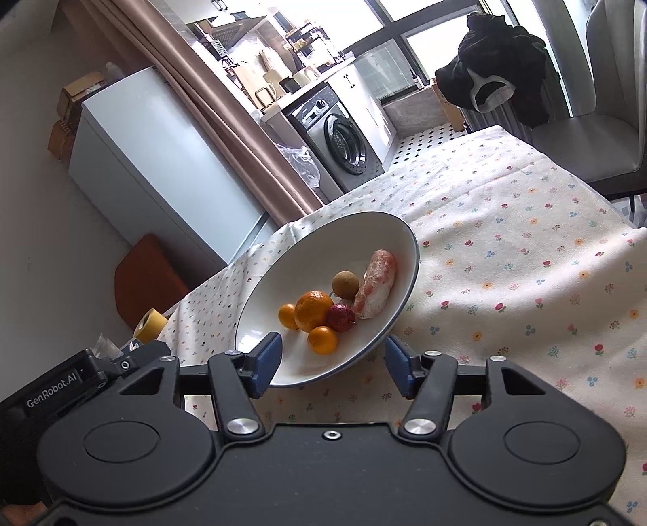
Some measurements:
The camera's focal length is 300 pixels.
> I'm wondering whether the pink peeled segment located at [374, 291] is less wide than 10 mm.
No.
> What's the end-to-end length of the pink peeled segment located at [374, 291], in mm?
64 mm.
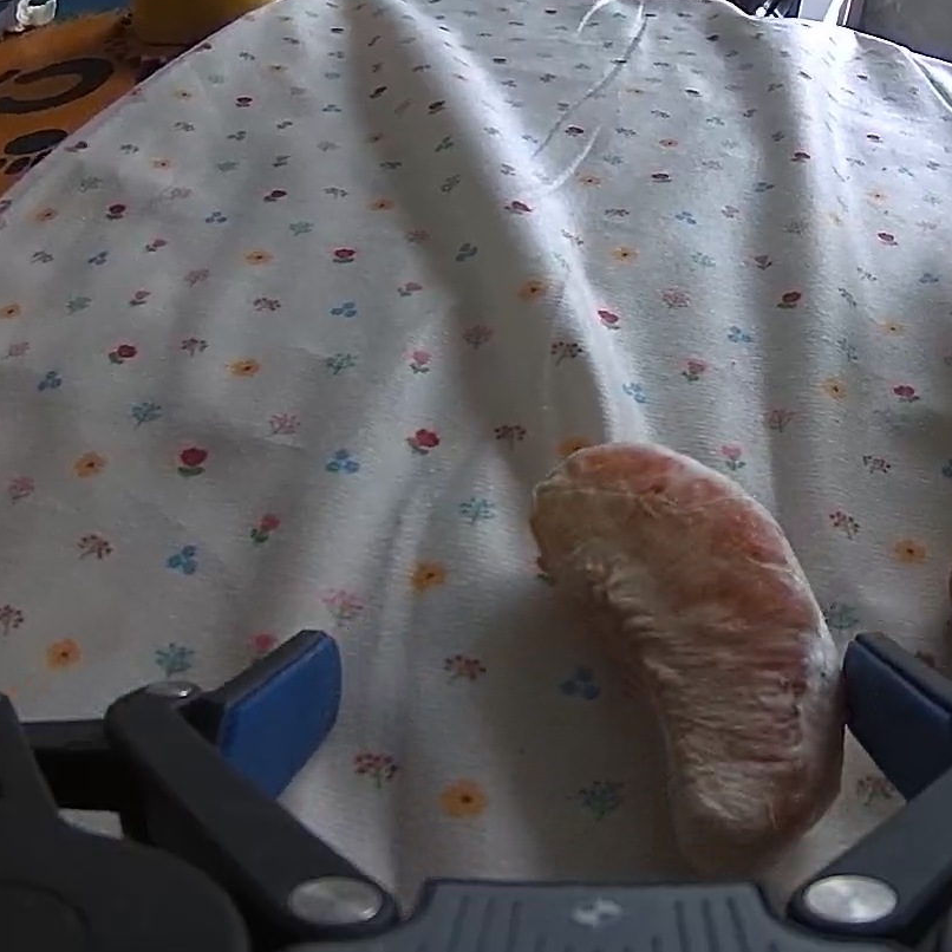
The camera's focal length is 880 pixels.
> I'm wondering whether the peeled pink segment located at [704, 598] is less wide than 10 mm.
No.
